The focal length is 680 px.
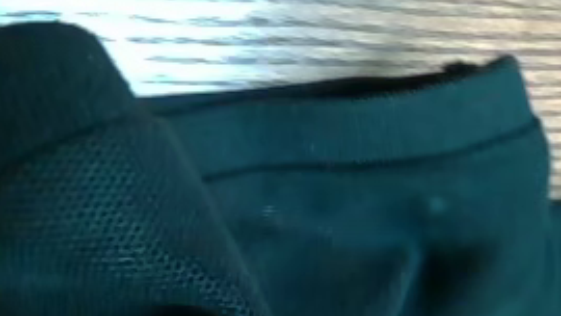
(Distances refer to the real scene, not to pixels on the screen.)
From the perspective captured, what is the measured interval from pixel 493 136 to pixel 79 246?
118mm

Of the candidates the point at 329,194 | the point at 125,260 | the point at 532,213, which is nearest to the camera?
the point at 125,260

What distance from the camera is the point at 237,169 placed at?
0.145m

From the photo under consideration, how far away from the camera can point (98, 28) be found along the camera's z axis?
0.431ft

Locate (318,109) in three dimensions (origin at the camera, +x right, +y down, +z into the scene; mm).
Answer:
(8, -11, 151)

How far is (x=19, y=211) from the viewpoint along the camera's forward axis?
0.288ft

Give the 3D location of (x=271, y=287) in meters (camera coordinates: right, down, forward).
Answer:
(-0.002, 0.029, 0.148)

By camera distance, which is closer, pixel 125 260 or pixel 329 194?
pixel 125 260

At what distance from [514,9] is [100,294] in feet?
0.461

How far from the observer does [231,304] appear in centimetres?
9.5

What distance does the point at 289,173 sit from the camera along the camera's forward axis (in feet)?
0.493

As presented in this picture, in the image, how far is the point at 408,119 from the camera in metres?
0.161

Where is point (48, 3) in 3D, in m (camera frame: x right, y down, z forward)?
(-0.043, -0.029, 0.126)

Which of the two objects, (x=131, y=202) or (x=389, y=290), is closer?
(x=131, y=202)

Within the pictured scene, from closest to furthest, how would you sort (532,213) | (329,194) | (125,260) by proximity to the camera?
(125,260) < (329,194) < (532,213)

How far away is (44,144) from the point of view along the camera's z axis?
0.292 ft

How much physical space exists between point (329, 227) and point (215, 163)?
1.27 inches

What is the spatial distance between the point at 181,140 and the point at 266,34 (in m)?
0.031

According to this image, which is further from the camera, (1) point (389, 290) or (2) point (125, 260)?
(1) point (389, 290)

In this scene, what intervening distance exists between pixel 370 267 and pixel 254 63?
0.055 m

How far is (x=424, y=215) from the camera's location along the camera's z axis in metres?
0.165

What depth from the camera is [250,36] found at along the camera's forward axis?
0.147 metres
